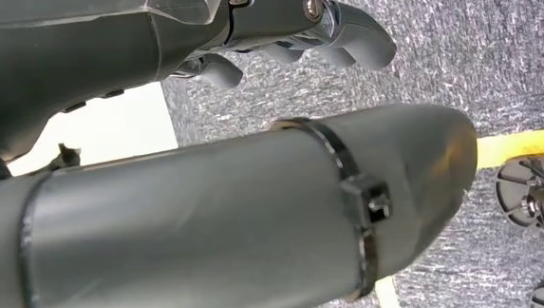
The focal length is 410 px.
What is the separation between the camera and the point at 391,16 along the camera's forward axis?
2.008 feet

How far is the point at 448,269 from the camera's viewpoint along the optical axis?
65.3 cm

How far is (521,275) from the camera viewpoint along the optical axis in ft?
1.887

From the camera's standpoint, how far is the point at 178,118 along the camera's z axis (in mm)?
1057

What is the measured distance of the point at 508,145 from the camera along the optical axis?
53.7 cm

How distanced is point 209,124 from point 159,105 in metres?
0.169

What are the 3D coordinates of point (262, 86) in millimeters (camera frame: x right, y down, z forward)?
(-18, -136, 827)

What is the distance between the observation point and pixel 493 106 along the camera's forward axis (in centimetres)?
54.0

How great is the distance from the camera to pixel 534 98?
1.655 feet

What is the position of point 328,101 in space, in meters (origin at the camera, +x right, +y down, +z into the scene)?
(0.100, -0.093, 0.725)

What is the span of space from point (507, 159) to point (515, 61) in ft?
0.424

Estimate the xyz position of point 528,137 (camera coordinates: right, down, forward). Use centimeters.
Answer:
(33.4, -2.2, 51.8)

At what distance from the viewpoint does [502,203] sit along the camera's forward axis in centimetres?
56.2

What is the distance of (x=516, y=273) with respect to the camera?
1.900 ft
